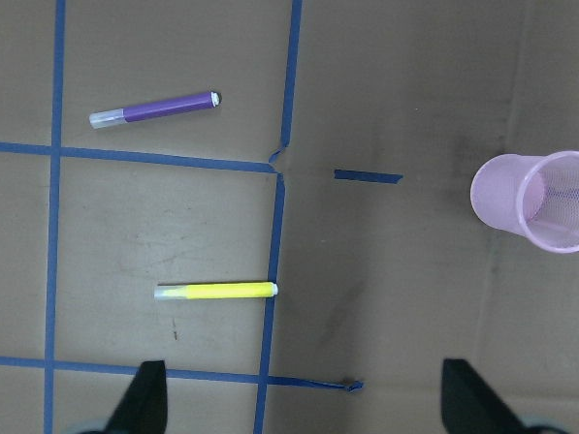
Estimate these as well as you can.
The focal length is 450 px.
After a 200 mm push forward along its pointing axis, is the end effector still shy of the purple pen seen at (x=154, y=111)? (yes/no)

Yes.

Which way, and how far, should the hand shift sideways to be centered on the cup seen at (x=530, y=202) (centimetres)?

26.3 cm to the right.

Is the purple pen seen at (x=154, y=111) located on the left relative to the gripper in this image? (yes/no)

Yes.

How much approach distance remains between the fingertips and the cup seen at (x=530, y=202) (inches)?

12.5 in.

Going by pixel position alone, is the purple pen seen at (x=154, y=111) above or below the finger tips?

Above.

